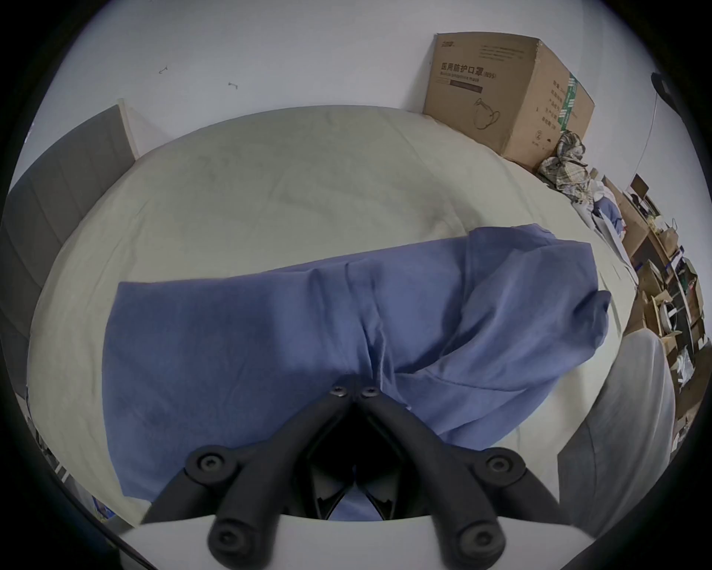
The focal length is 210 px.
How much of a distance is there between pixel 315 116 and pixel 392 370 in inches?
28.40

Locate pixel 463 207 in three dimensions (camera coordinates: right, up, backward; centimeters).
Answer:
(14.1, 10.3, -24.3)

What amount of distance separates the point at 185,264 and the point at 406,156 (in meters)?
0.375

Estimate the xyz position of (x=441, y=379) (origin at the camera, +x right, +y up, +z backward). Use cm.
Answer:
(5.0, -5.6, -11.0)

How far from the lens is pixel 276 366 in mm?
112

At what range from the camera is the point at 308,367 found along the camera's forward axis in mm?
113

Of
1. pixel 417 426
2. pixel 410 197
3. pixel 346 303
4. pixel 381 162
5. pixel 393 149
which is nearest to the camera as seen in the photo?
pixel 417 426

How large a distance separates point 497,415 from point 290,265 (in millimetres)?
190

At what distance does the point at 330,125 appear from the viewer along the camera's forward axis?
0.439 meters

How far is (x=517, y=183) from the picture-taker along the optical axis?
1.180 feet

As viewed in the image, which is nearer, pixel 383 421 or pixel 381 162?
pixel 383 421

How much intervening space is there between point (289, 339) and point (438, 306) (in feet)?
0.332

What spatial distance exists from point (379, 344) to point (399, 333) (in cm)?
1.6

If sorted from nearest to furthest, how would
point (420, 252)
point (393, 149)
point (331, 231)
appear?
point (420, 252) → point (331, 231) → point (393, 149)

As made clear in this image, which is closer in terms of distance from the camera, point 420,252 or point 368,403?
point 368,403

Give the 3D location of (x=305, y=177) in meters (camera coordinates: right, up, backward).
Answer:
(-0.068, 0.145, -0.252)

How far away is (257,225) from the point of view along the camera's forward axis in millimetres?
192

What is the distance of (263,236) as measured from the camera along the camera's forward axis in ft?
0.598

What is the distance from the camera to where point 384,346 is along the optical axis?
0.401ft

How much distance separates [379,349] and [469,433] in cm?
8.2

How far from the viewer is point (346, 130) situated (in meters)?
0.408

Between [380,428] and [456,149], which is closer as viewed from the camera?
[380,428]

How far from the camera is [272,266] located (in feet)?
0.536
